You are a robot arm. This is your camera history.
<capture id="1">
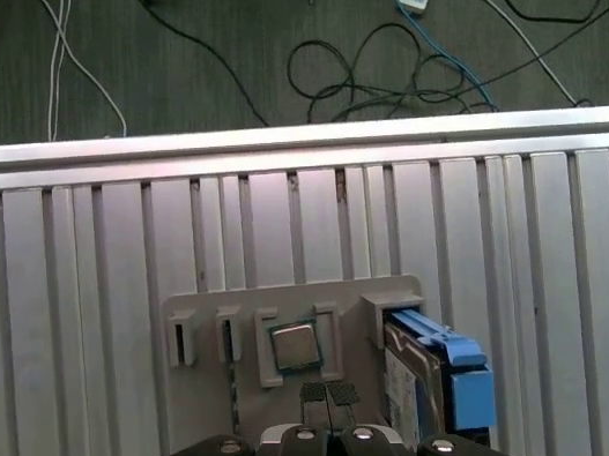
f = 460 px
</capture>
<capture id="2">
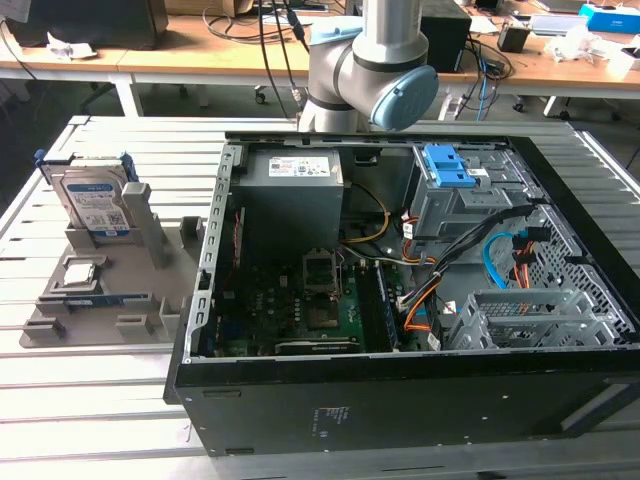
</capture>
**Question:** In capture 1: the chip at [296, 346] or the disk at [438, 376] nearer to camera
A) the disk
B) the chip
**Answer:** A

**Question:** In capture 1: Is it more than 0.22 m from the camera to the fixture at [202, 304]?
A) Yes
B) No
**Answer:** A

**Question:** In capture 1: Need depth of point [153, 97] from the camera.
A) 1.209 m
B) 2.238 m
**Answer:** A

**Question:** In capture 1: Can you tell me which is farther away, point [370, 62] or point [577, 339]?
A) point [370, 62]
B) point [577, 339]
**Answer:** A

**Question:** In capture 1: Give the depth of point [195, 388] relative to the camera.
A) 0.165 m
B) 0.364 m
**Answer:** B

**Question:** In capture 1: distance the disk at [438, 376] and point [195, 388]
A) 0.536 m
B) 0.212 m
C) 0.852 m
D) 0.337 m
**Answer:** B

